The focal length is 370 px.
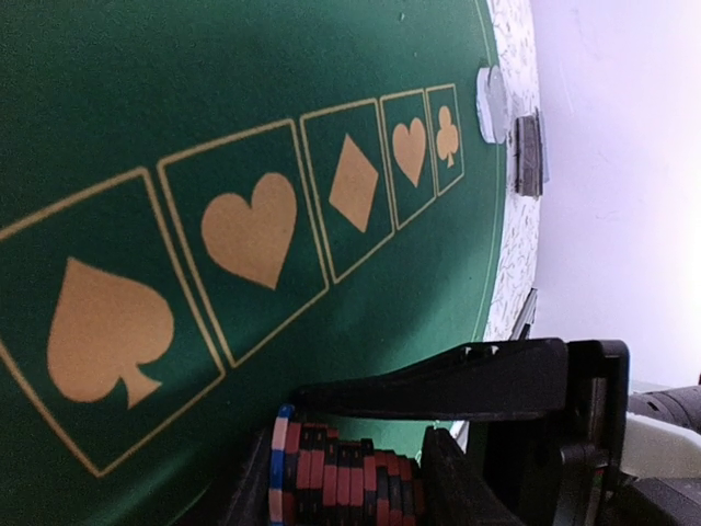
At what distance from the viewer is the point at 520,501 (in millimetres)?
95

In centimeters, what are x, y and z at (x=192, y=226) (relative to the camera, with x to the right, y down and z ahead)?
(-3.5, -0.7, 7.8)

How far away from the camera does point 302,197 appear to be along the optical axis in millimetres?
106

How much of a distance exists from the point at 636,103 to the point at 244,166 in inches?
26.40

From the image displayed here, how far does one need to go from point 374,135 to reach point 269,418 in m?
0.10

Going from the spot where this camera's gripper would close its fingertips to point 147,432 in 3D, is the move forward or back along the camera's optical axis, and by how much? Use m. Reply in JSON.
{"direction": "back", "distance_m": 0.022}

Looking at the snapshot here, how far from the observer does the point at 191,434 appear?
0.08 m

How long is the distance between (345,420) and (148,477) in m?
0.09

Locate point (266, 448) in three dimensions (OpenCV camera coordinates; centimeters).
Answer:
(-2.0, 4.7, 8.2)

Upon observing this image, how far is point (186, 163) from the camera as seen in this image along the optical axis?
0.244ft

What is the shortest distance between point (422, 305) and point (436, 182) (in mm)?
63

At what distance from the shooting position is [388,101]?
0.14 metres

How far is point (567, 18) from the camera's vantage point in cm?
47.1

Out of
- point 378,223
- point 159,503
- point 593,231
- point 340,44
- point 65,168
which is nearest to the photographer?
point 65,168

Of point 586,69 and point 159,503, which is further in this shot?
point 586,69

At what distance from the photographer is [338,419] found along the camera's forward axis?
137 millimetres

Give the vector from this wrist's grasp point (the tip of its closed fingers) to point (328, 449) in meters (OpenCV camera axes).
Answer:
(-0.005, -0.005, -0.010)

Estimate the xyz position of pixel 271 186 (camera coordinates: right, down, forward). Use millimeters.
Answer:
(-20, -19, 96)

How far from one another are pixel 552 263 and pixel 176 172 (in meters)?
0.70

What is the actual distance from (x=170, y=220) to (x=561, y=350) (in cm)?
10.3

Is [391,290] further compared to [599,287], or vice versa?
[599,287]

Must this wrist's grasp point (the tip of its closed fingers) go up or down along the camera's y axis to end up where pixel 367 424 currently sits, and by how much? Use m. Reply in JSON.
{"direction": "down", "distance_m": 0.023}

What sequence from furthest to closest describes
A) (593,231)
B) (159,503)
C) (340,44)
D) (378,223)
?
(593,231) → (378,223) → (340,44) → (159,503)

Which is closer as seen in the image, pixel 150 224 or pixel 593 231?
pixel 150 224

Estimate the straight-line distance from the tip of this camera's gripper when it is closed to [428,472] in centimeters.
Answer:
2.4

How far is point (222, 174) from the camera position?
0.08 m

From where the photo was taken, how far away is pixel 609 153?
0.51m
